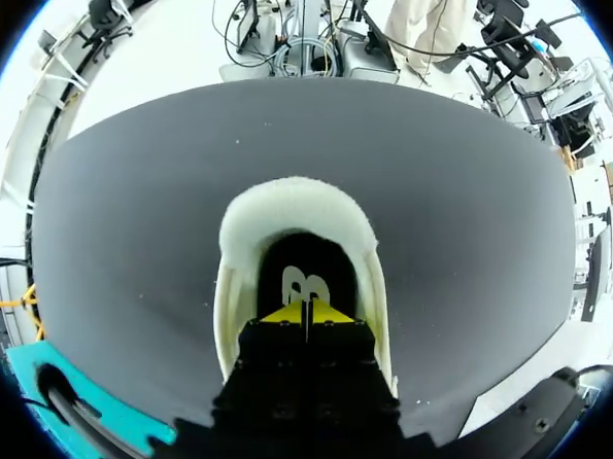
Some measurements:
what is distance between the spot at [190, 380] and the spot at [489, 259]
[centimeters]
33.7 centimeters
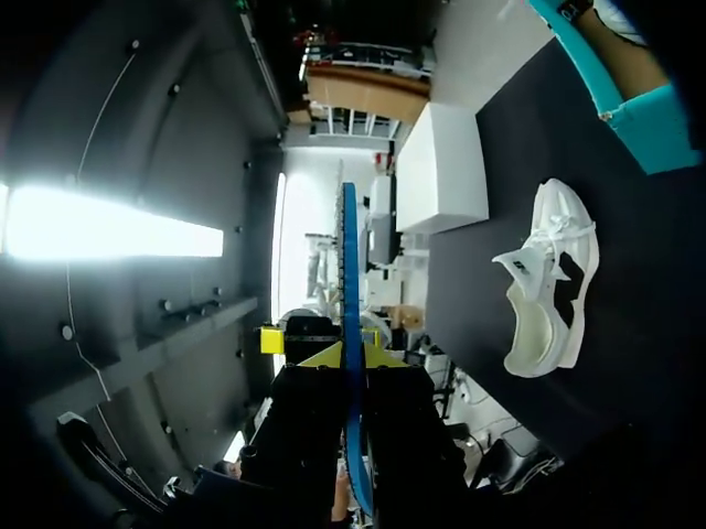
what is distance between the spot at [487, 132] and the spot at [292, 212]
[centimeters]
458.7 centimeters
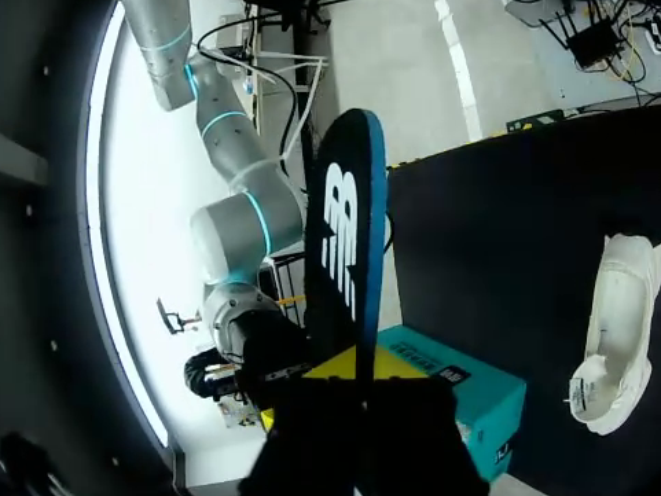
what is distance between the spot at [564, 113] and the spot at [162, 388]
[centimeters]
409.6 centimeters
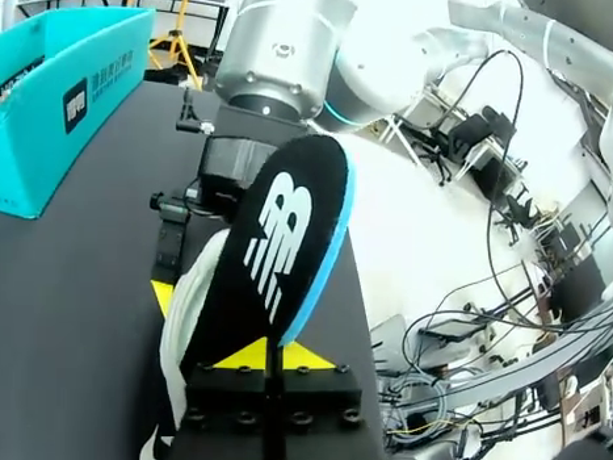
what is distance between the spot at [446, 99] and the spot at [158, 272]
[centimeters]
370.4 centimeters
